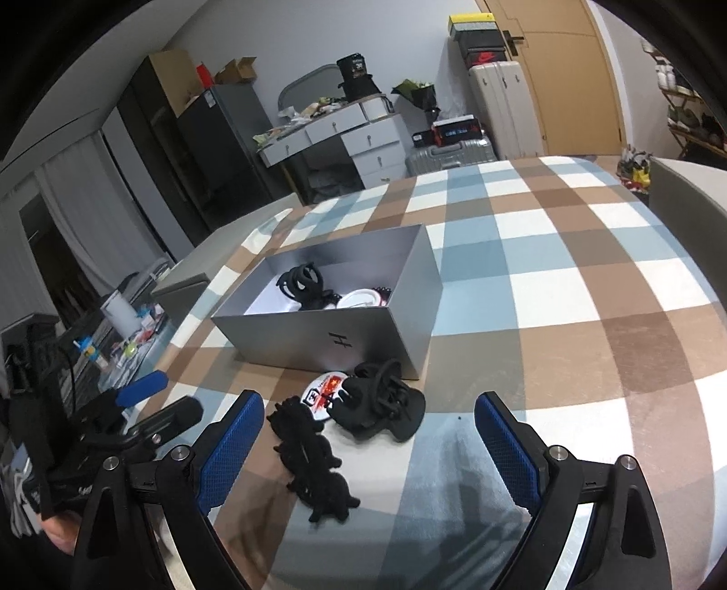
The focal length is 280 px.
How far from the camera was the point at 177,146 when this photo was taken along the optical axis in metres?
1.732

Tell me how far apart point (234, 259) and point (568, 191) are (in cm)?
58.8

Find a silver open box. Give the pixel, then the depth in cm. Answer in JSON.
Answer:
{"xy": [309, 336], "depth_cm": 18.5}

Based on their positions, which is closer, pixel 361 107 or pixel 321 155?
pixel 361 107

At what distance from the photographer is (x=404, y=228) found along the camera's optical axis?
20.9 centimetres

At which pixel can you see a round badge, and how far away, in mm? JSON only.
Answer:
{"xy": [325, 392], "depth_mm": 192}

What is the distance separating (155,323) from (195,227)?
6.598 ft

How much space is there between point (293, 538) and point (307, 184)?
222.3 cm

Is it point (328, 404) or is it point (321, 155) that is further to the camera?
point (321, 155)

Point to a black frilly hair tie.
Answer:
(314, 459)

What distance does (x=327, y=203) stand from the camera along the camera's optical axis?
0.613 metres

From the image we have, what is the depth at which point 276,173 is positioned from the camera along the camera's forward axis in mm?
1872

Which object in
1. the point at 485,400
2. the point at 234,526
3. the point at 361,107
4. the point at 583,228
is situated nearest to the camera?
the point at 485,400

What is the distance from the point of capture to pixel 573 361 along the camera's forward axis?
0.455 feet

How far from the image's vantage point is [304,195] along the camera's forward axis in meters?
2.005

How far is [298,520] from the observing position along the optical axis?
130 mm

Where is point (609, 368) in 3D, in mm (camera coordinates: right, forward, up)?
(145, 122, -32)

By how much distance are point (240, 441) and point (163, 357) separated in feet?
1.309

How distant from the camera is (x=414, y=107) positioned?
1539mm

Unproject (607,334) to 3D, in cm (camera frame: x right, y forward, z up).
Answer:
(15.7, 13.7, -1.3)
